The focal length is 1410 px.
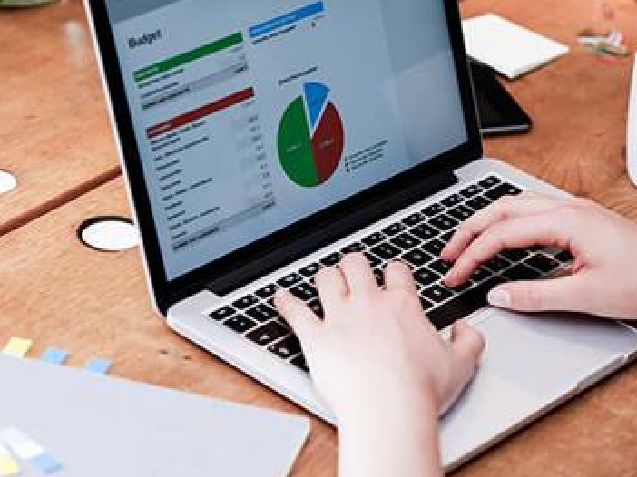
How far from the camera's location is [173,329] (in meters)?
1.08

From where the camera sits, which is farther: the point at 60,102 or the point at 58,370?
the point at 60,102

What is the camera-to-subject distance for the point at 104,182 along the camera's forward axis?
50.4 inches

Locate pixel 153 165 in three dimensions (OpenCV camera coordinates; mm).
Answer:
(-123, -54, 1054)

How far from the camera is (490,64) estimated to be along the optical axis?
1485 millimetres

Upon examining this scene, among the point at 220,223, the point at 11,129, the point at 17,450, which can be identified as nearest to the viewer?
the point at 17,450

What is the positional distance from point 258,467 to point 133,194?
23 cm

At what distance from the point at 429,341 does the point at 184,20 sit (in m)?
0.30

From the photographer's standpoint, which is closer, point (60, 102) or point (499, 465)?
point (499, 465)

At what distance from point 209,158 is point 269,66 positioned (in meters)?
0.09

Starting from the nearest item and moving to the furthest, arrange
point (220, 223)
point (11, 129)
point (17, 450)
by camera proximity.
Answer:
point (17, 450)
point (220, 223)
point (11, 129)

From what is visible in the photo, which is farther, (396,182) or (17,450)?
(396,182)

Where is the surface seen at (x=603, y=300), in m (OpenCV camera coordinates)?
(0.22, 0.05, 1.08)

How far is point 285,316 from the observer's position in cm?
105

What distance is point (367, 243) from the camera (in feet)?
3.80

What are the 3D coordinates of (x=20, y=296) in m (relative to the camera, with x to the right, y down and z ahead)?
(-0.24, 0.05, 1.13)

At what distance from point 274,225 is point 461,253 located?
6.0 inches

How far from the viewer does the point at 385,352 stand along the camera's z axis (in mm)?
985

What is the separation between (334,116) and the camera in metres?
1.16

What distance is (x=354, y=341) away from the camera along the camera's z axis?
3.28ft

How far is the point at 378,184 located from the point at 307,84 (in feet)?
0.37

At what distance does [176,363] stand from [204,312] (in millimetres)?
48

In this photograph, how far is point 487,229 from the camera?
114 centimetres
